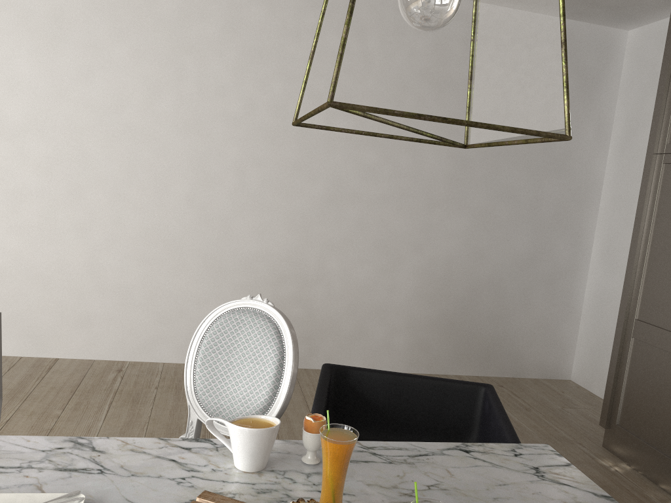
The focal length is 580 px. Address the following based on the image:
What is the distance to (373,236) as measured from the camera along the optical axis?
3.64 metres

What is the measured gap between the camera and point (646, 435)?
268cm

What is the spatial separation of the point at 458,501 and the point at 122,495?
0.64 metres

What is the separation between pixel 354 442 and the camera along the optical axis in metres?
1.01

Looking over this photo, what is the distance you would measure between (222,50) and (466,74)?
1492mm

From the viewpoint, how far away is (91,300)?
3.35 metres

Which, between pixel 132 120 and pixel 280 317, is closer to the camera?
pixel 280 317

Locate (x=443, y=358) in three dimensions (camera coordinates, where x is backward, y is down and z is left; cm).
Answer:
(-385, 71, -71)

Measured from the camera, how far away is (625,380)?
9.33 feet

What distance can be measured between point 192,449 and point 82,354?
2.44 m

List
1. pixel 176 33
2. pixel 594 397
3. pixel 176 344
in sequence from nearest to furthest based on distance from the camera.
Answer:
pixel 176 33 < pixel 176 344 < pixel 594 397

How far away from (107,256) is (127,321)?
40cm

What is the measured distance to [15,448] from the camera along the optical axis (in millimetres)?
1172

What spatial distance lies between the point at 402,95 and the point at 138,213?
5.64 feet

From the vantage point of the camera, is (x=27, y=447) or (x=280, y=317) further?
(x=280, y=317)

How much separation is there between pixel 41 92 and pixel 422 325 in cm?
262

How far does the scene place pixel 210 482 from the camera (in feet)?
3.70

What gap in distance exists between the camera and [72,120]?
3196mm

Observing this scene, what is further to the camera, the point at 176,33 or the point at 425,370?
the point at 425,370

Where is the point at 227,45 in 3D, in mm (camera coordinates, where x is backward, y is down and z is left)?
(-3306, -1172, 613)

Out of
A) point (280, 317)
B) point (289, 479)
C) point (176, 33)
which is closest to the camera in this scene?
point (289, 479)

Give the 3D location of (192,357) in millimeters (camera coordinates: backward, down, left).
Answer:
(-1720, 315, 422)

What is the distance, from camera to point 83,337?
337 centimetres
